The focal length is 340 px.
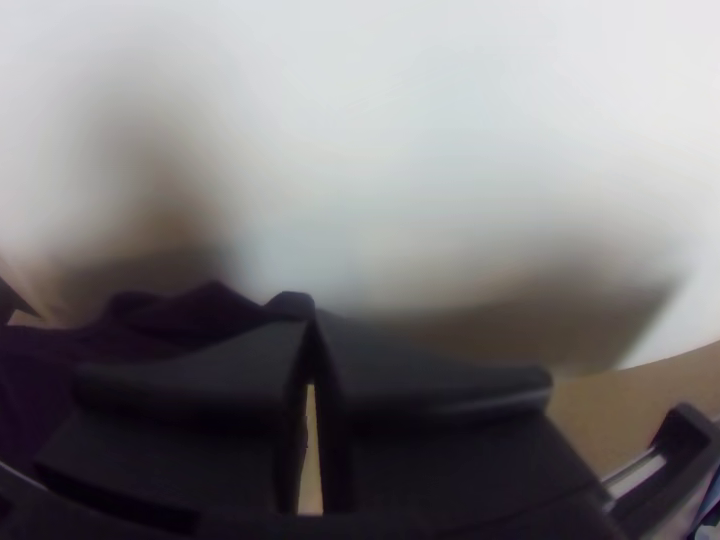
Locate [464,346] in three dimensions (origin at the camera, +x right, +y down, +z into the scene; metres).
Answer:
(0.138, 0.102, 0.430)

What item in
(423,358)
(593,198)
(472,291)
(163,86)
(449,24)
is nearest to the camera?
(423,358)

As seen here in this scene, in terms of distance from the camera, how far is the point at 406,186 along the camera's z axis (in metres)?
0.25

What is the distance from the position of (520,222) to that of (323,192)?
0.17 m

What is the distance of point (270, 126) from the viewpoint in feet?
0.72

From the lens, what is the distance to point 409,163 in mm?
235

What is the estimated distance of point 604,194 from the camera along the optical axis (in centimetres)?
23.1

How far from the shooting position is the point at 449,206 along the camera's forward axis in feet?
0.86

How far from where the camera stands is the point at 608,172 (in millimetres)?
214

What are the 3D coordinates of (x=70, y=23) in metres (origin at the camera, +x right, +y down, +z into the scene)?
(-0.216, -0.183, 0.136)

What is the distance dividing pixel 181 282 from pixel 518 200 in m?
0.39

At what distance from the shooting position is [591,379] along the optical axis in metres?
0.21

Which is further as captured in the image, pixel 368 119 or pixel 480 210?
pixel 480 210

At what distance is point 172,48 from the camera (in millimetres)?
169

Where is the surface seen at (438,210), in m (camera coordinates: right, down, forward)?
(0.063, -0.046, 0.266)

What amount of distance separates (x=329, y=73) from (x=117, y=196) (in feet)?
0.85

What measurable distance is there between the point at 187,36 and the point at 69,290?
59.9cm

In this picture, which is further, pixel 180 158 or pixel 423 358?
pixel 180 158

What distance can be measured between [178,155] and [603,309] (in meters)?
0.50

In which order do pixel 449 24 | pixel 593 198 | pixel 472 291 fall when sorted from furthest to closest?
1. pixel 472 291
2. pixel 593 198
3. pixel 449 24

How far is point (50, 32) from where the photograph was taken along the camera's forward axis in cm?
13.7

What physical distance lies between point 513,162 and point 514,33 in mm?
94
